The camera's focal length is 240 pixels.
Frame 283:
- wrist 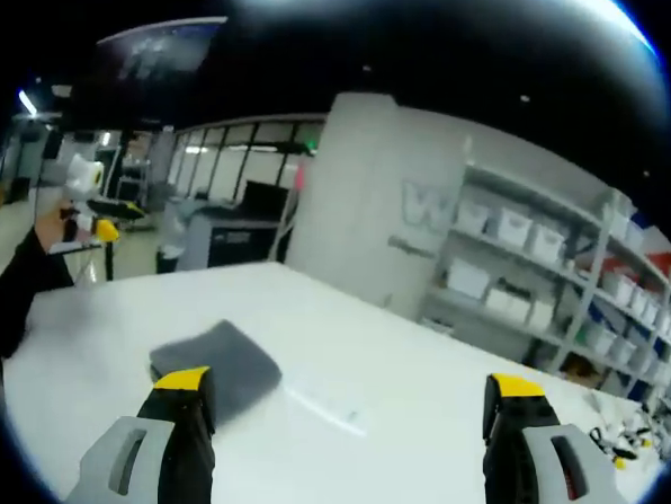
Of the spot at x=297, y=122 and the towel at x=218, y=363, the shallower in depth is the towel at x=218, y=363.
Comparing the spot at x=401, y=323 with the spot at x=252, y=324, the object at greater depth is the spot at x=401, y=323.
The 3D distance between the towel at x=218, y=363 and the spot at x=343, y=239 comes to 2.41m.
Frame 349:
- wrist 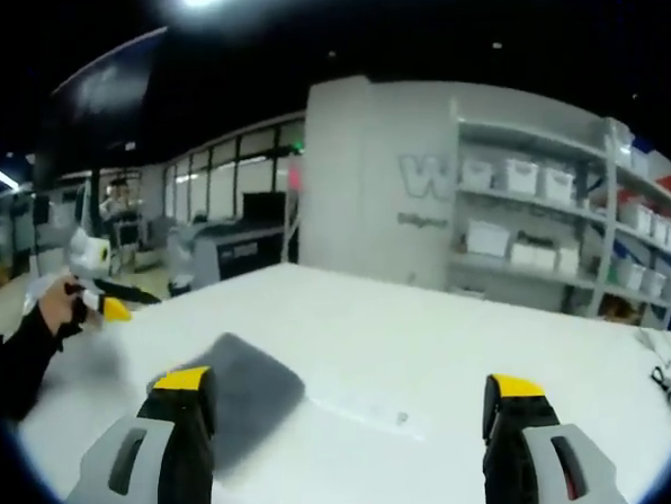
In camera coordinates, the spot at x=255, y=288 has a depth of 0.75m.
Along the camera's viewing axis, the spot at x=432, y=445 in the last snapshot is 0.21m out.
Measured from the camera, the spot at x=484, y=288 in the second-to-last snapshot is 1.83m away.
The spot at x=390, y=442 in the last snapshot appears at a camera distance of 0.23m.
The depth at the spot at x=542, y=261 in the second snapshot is 1.50m.
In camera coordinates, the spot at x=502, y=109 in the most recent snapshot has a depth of 1.70m.
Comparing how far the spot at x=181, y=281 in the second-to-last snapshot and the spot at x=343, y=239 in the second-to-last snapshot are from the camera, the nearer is the spot at x=181, y=281 in the second-to-last snapshot.
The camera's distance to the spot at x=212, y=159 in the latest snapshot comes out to 4.24m.
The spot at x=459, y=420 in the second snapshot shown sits 0.25m from the camera.
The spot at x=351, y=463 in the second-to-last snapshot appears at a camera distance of 0.25m.
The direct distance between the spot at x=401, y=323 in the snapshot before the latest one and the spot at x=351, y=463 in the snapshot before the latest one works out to 0.64m.
